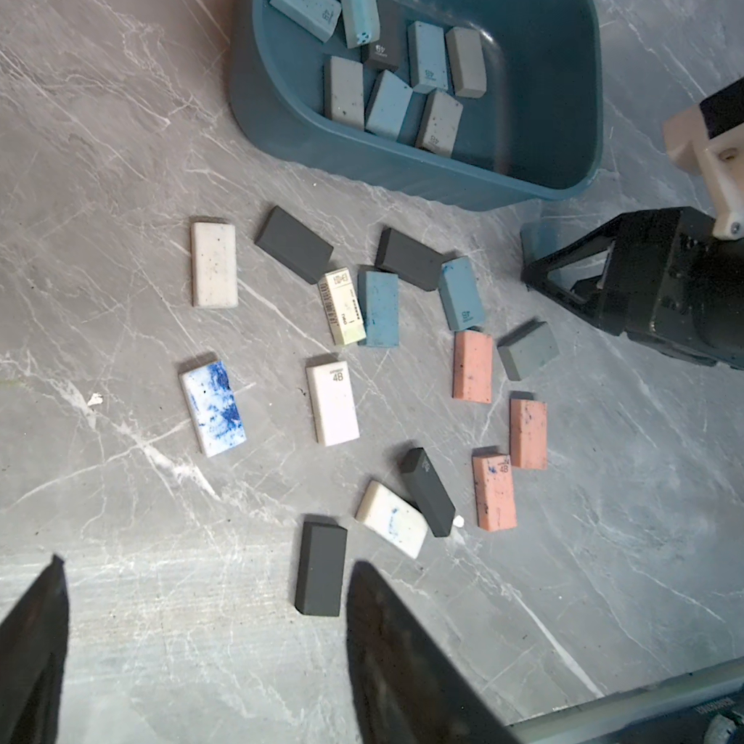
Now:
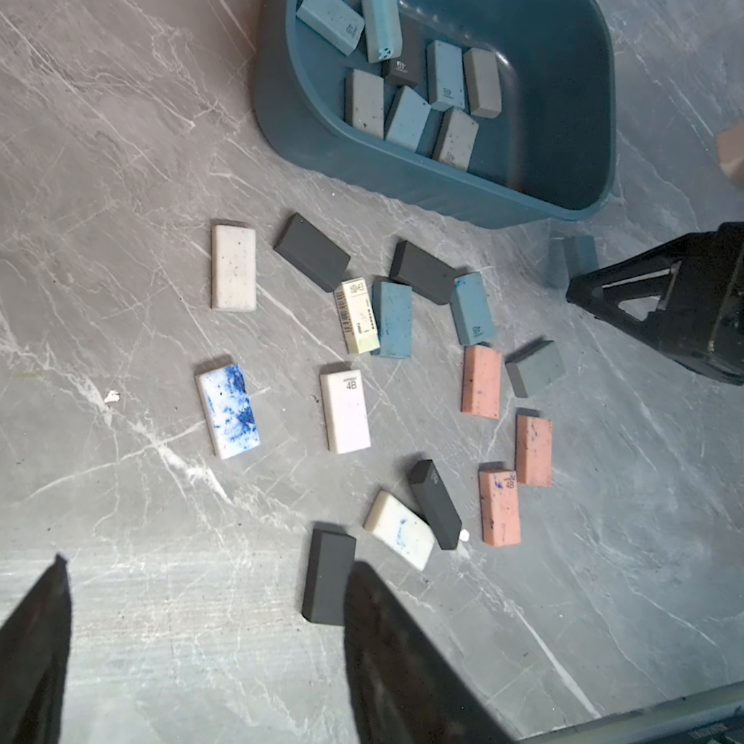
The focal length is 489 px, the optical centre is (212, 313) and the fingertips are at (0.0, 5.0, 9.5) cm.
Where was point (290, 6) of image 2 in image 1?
out of view
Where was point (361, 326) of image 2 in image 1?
[346, 317]
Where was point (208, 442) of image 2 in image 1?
[194, 440]
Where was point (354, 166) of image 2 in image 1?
[332, 156]
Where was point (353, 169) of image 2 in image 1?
[331, 159]
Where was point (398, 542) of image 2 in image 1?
[390, 531]
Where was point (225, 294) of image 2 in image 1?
[206, 291]
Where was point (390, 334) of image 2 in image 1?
[376, 324]
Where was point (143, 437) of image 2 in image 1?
[128, 438]
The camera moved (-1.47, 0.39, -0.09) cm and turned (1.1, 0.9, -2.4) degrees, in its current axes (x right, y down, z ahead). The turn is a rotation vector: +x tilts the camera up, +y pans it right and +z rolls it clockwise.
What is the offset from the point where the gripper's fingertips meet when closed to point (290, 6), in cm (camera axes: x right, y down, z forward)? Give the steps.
Match in image 1: out of view, so can't triangulate
Depth ≈ 23.6 cm
Right of the camera ≈ 3.8 cm
Down from the camera ≈ -13.9 cm
Offset = (right, down, depth) - fingertips = (3.8, -13.9, 23.6) - (0.0, 5.0, 9.5) = (3.8, -18.9, 14.1) cm
Between the fingers? no
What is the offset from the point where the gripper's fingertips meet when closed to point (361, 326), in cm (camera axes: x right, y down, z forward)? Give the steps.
Match in image 1: (346, 317)
Lens distortion: small
Corrected for the turn = (346, 317) rotated by (-1.1, -0.9, 2.4) degrees = (337, 332)
Shift in x = 337 - 361 = -24 px
Pixels from centre = 337 - 212 = 125 px
Depth = (focal length * move right - pixels from centre * move ahead) / shift = (489 * (-1.47) - 125 * (-0.09)) / (-24) = (-718.83 - (-11.25)) / (-24) = -707.58 / (-24) = 29.5 cm
Right of the camera = (x - centre x) * depth / focal length = (361 - 212) * 29.5 / 489 = 9.0 cm
Down from the camera = (y - centre y) * depth / focal length = (326 - 313) * 29.5 / 489 = 0.8 cm
Offset = (right, down, depth) - fingertips = (9.0, 0.8, 29.5) - (0.0, 5.0, 9.5) = (9.0, -4.2, 20.0) cm
Between the fingers? no
